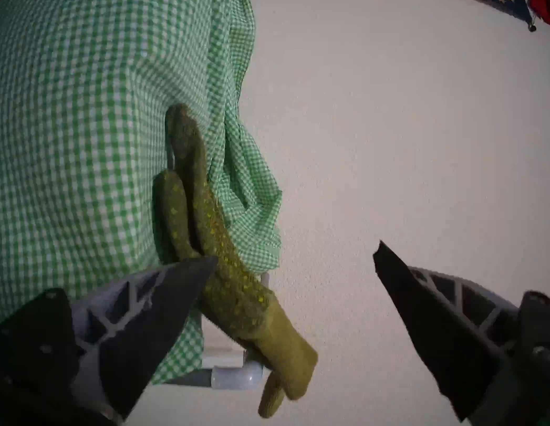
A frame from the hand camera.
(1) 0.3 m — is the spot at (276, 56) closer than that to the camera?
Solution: No
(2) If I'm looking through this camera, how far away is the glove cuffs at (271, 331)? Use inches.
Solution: About 7.0 in
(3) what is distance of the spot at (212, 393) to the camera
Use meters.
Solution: About 0.485 m
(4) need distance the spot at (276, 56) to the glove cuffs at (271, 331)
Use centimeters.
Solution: About 48.3 cm
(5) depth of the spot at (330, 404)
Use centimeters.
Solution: About 49.0 cm
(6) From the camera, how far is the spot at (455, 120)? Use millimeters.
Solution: About 483 mm
